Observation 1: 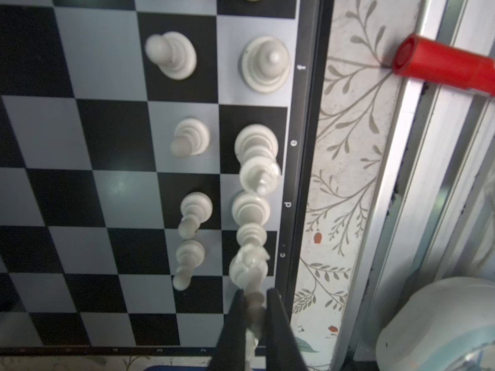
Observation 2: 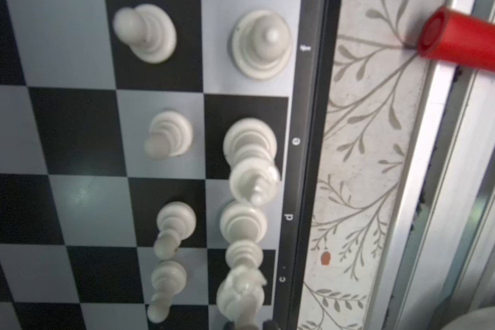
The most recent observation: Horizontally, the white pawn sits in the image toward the left.
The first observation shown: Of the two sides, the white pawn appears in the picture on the left.
